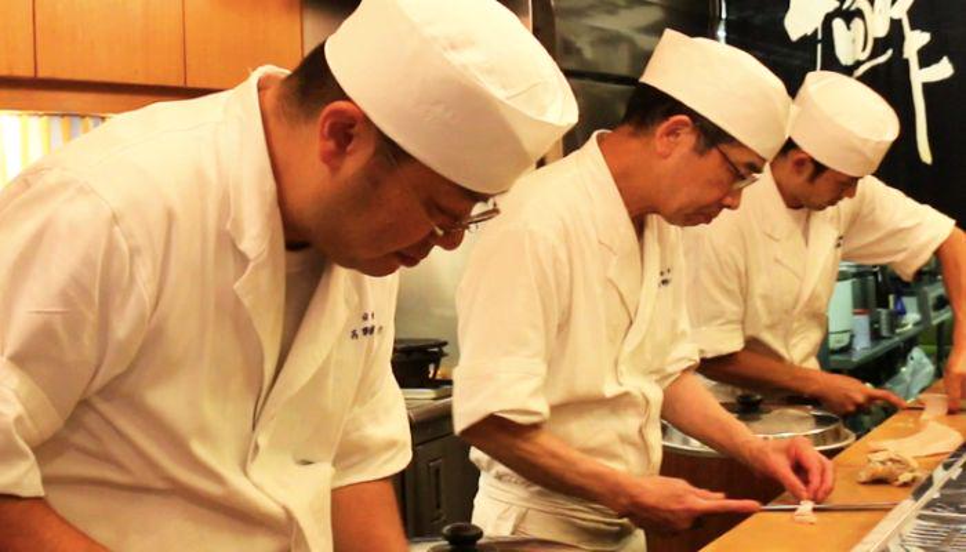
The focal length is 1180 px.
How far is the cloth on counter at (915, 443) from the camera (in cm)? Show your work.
Edge pixels: (871, 449), (961, 435)
Physical span: about 19.7 cm
Span in the image = sqrt((961 - 871)^2 + (449 - 435)^2) = 91 px
Depth = focal length * physical span / span in the image = 1180 * 19.7 / 91 = 255.5 cm
